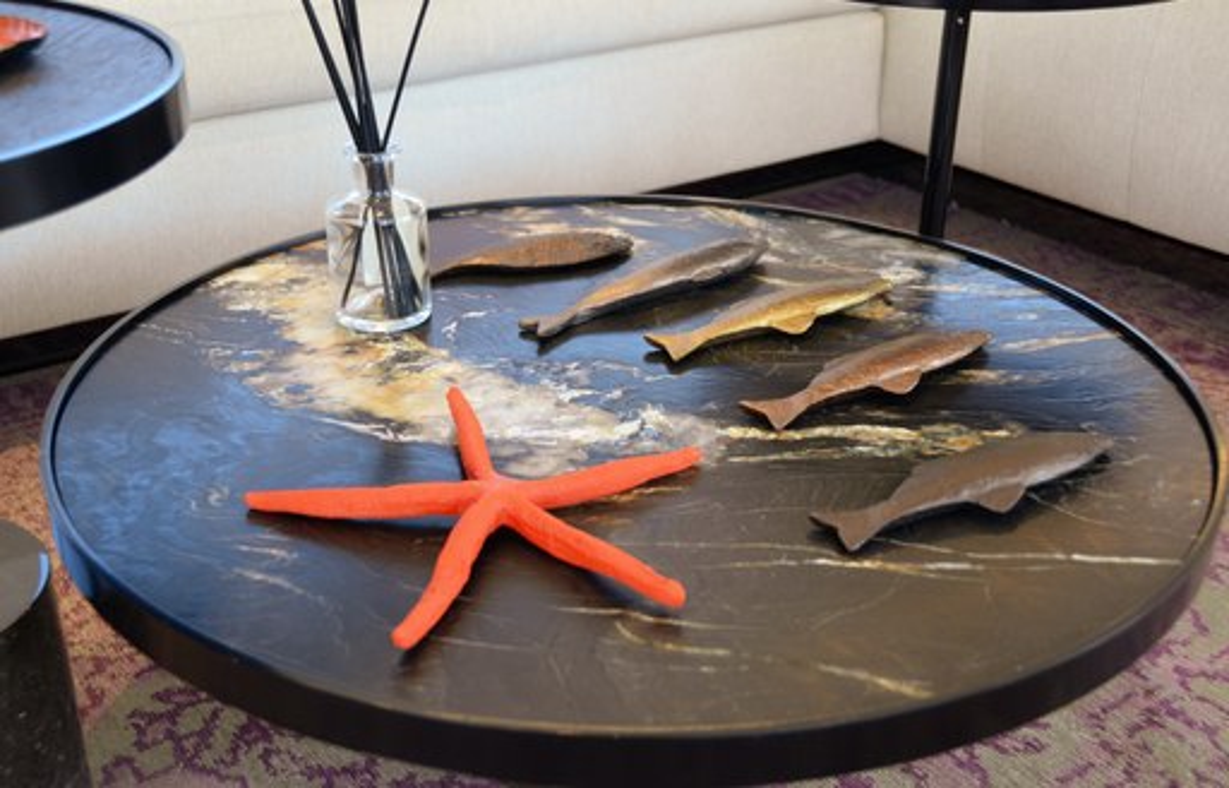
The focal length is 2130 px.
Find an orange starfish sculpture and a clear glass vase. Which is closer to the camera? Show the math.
Orange starfish sculpture: pixel (495, 512), depth ≈ 126.7 cm
Clear glass vase: pixel (378, 251), depth ≈ 155.7 cm
Depths: 126.7 < 155.7
Answer: orange starfish sculpture
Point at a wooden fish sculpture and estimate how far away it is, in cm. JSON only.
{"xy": [970, 481], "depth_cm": 129.1}
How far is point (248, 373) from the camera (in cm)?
147.9
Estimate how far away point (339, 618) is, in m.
1.198
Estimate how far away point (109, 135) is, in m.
1.241
